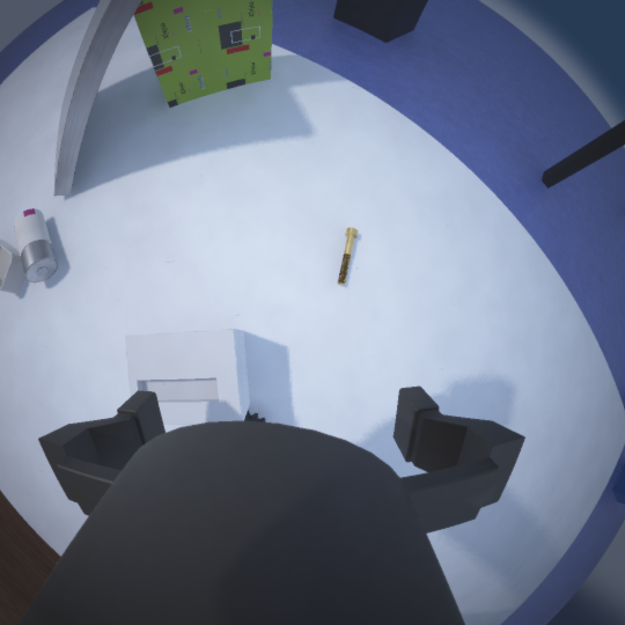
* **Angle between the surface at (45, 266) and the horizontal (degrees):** 89
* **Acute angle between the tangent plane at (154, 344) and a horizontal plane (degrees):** 0
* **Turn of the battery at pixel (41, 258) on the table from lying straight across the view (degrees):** 54
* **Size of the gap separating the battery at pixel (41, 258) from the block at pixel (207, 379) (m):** 0.12
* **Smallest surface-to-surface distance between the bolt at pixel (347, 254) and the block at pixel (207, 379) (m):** 0.07
